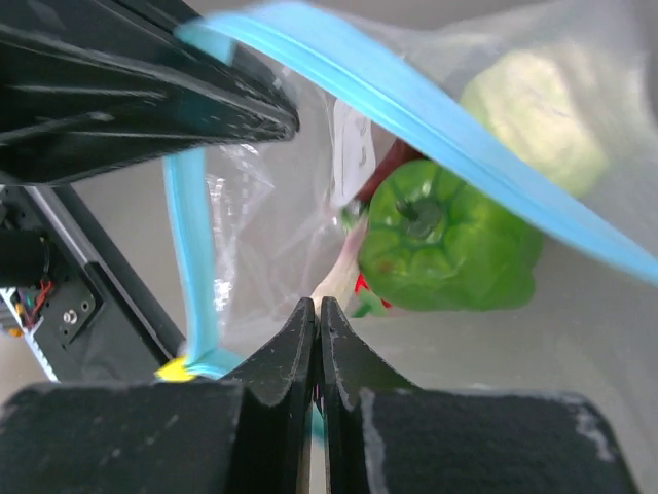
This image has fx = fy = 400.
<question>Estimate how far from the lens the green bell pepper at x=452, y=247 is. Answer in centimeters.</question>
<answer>17.3</answer>
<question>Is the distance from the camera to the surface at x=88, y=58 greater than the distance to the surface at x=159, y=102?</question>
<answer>Nope</answer>
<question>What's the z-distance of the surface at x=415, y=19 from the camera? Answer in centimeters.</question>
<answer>29.9</answer>
